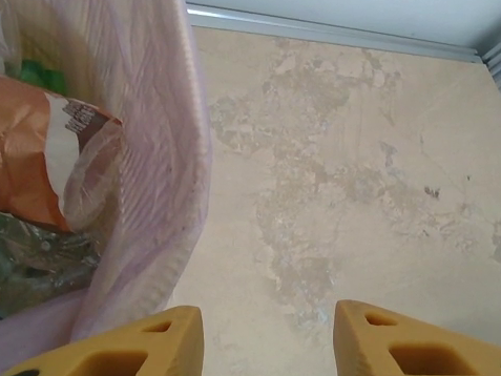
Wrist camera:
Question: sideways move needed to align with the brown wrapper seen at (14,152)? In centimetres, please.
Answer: 9.5 left

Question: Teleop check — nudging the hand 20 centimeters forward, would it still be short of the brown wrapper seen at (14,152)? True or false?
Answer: false

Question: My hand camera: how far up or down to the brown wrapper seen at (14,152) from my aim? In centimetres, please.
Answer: 1.1 up

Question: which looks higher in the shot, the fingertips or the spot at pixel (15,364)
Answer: the fingertips

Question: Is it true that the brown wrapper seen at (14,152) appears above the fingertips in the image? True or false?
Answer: true

